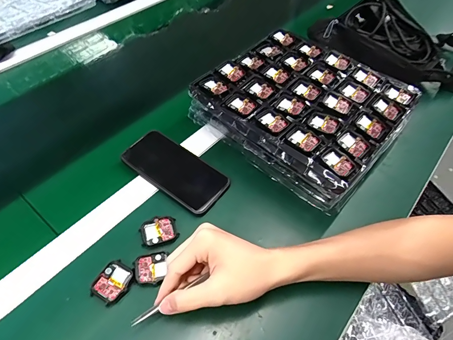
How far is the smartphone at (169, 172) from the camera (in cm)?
46.4
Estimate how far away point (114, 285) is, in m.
0.36
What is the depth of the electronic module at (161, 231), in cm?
40.7
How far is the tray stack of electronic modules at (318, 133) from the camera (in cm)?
50.8
